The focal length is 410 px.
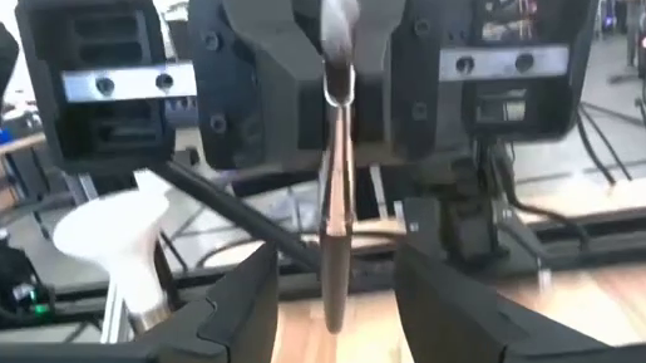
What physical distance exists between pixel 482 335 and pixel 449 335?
0.012 metres

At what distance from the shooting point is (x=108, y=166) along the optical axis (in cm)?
14.9

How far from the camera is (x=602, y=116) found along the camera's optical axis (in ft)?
10.647

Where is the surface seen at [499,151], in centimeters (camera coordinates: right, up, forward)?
(15.7, 2.7, 37.5)

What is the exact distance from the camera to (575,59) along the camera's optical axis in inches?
5.62

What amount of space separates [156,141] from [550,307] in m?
0.350

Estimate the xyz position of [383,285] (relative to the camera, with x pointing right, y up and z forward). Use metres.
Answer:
(0.061, -0.108, 0.427)

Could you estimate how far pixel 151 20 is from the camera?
5.51 inches

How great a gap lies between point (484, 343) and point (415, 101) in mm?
84

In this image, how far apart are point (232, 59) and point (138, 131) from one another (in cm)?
5.1

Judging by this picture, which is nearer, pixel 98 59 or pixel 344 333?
pixel 98 59

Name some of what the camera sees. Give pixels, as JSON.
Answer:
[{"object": "dark handle", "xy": [331, 273]}, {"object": "slim makeup brush", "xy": [333, 211]}]

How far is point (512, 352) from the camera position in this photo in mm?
59

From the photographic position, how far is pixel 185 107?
14.8 cm

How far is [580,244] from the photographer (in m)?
0.404

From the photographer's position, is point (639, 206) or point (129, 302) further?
point (639, 206)

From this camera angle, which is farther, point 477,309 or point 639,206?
point 639,206

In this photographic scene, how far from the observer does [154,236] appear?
0.332 meters
